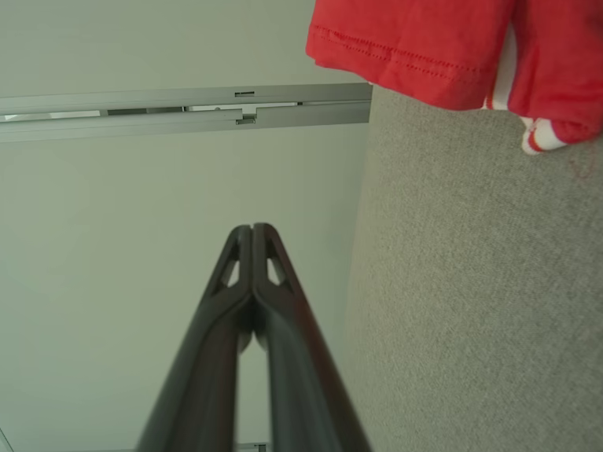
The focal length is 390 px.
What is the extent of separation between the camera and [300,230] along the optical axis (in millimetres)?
777

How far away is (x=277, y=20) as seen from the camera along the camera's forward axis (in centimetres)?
58.7

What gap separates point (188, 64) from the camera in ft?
1.938

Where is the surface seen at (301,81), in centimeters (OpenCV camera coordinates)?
(0.1, -24.1, 64.0)

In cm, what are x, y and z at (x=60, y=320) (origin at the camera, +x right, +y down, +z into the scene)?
(-52.1, 20.8, 78.0)

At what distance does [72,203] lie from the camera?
66.4 cm

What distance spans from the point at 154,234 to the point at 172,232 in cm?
3.6

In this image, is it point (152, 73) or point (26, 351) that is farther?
point (26, 351)

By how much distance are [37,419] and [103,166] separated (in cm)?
72.2

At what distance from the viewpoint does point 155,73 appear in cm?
58.6

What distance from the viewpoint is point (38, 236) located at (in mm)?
682

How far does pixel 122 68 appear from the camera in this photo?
572 mm

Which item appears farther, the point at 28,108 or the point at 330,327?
the point at 330,327

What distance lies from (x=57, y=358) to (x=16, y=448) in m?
0.358

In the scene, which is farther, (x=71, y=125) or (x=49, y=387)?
(x=49, y=387)

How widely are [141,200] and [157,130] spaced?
143 millimetres

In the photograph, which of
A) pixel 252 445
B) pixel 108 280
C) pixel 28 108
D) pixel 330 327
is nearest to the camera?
pixel 28 108

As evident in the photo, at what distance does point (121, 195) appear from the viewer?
2.218ft

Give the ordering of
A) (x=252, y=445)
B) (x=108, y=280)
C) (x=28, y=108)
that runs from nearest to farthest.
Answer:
(x=28, y=108) → (x=108, y=280) → (x=252, y=445)

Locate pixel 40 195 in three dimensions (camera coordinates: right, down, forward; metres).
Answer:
(-0.478, -0.055, 0.645)

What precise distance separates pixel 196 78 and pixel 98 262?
0.418 metres

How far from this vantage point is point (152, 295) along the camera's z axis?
0.793 m

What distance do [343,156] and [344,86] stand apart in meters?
0.125
